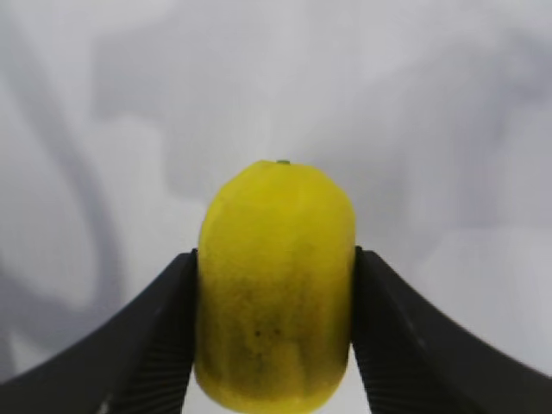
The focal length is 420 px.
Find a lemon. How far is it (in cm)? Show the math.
Location: (277, 247)
Opposite edges: (199, 285), (350, 290)
Apparent size = sqrt((350 - 199)^2 + (290 - 285)^2) = 151 px
Physical size: about 3.8 cm
Distance from the camera = focal length * physical size / apparent size = 420 * 3.8 / 151 = 10.6 cm
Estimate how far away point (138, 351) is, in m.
0.072
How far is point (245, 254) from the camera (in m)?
0.098
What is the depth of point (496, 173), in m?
0.153
